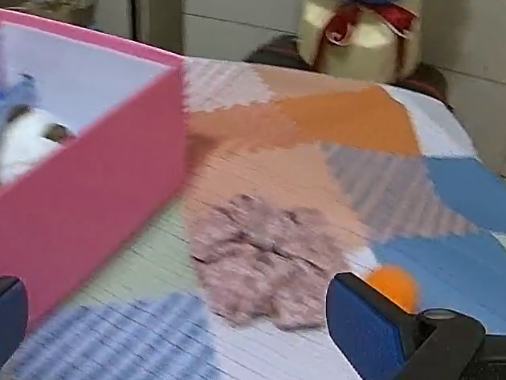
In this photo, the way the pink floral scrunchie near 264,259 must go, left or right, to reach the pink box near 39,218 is left.
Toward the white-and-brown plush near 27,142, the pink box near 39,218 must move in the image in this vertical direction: up.
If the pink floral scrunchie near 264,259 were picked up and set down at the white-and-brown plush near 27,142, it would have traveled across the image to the left.
